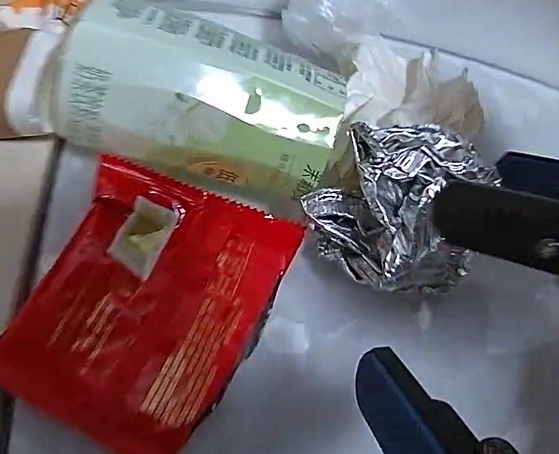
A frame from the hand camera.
> Where in the image do you see a crumpled foil ball, and how far from the camera (in centimeters)? If something is missing from the image, reply "N/A".
(391, 211), 16.4 cm
> Which of these is closer to the viewer: the spot at (470, 283) or the spot at (6, 330)?
The spot at (6, 330).
> Give me the depth of the spot at (523, 282).
22.3 cm.
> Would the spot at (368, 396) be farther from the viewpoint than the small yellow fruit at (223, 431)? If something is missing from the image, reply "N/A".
N/A
> Is the pale green carton at (200, 100) more than 6 cm from where the picture was taken? If something is missing from the image, reply "N/A".
Yes.
> Is there a red snack packet in this image?
Yes.
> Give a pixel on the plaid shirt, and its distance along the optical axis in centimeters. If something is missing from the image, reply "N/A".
N/A
